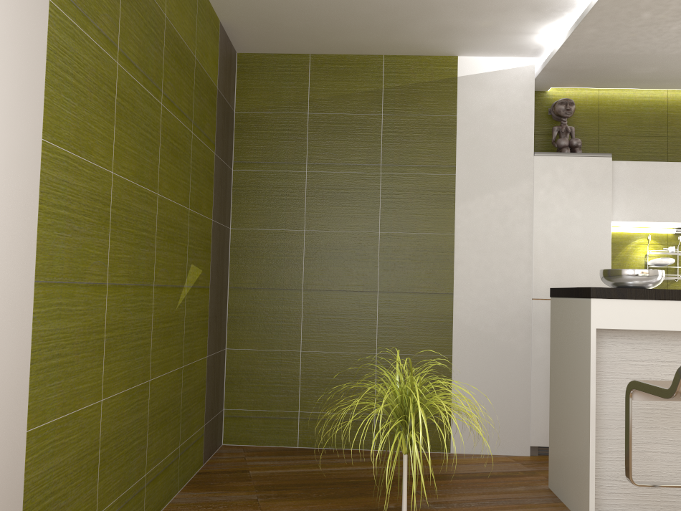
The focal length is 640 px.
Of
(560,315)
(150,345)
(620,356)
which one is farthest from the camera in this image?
(560,315)

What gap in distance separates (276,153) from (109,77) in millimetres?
2197

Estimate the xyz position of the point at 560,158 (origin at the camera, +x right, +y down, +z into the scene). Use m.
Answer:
(1.53, -0.68, 4.41)

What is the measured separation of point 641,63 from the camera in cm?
428

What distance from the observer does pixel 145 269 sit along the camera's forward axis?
108 inches

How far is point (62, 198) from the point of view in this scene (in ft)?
6.50

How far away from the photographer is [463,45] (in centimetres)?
428

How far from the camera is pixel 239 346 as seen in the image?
14.5ft

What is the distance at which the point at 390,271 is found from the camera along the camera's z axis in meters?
4.40

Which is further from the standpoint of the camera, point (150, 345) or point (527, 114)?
point (527, 114)

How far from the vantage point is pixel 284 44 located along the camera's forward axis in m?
4.35

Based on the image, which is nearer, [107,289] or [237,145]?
[107,289]

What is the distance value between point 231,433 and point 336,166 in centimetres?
199

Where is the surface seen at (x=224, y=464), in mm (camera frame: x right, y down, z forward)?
(-716, 1282, 3901)

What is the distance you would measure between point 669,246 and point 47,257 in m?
4.45

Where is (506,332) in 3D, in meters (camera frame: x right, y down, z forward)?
(1.14, 0.53, 4.35)

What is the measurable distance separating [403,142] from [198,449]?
2420 mm

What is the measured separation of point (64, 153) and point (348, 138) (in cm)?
269

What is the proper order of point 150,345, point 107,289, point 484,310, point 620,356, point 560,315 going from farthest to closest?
point 484,310
point 560,315
point 620,356
point 150,345
point 107,289

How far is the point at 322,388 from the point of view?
4.37 metres

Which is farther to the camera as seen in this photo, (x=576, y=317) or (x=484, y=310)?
(x=484, y=310)

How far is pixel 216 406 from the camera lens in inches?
163

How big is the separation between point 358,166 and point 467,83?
3.17 feet
